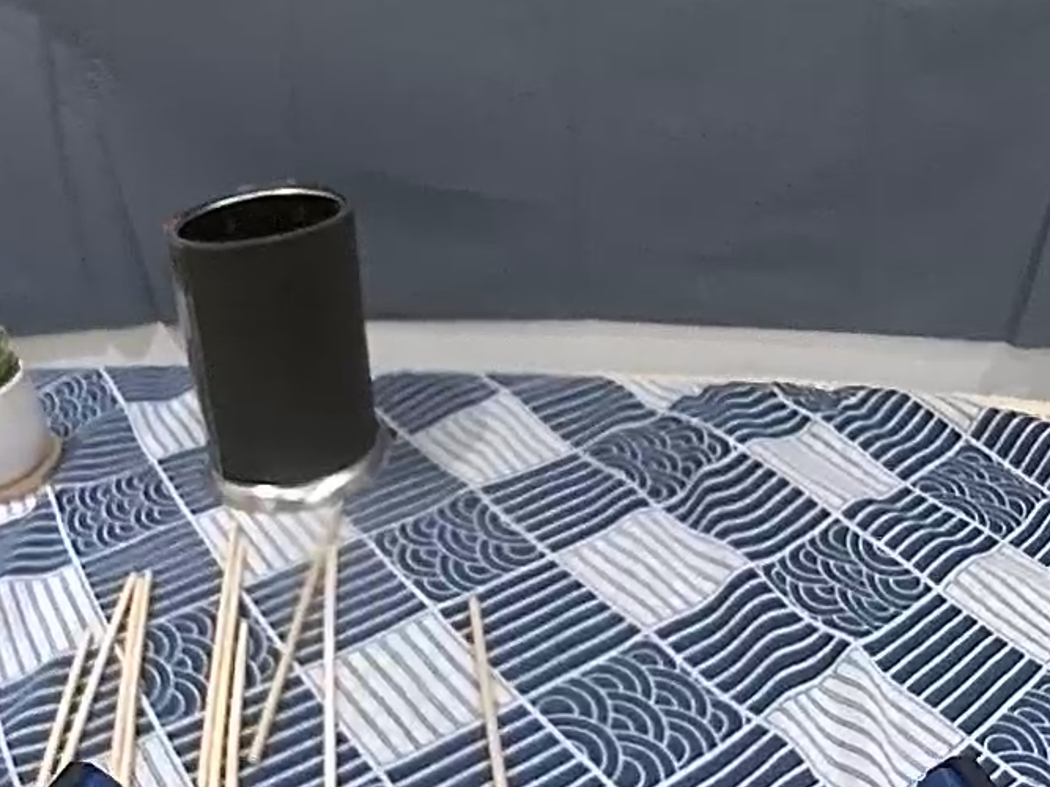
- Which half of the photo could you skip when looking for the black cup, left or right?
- right
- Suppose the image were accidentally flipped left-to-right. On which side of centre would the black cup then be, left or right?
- right
